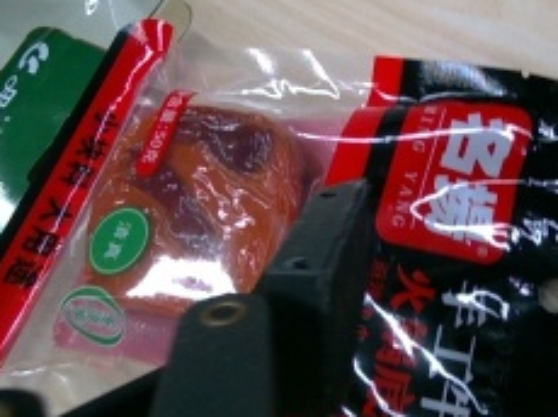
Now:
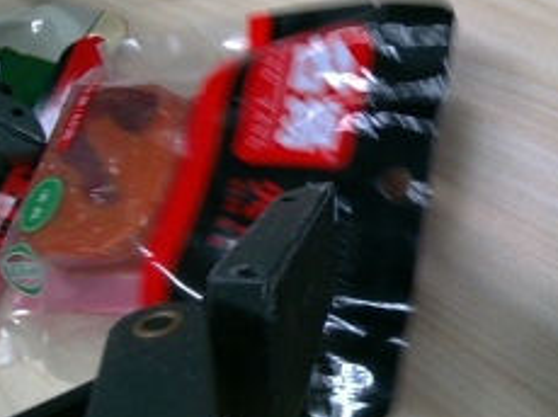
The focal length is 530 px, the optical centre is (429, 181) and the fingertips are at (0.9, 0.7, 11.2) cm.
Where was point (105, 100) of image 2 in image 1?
[198, 122]
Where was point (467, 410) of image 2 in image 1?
out of view
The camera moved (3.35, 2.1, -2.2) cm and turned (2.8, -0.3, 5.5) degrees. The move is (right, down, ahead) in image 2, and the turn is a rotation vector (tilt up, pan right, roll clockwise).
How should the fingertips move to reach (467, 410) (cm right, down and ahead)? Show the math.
Match in image 1: out of view, so can't triangulate
Depth by eye ≈ 12.8 cm
Right of the camera = (x − centre x) × depth / focal length = (467 − 429) × 12.8 / 530 = 0.9 cm
Down from the camera = (y − centre y) × depth / focal length = (410 − 181) × 12.8 / 530 = 5.5 cm
From the fingertips = (right, down, depth) − fingertips = (0.9, 5.5, 12.8) − (0.9, 0.7, 11.2) = (0.0, 4.8, 1.6) cm
Between the fingers? no
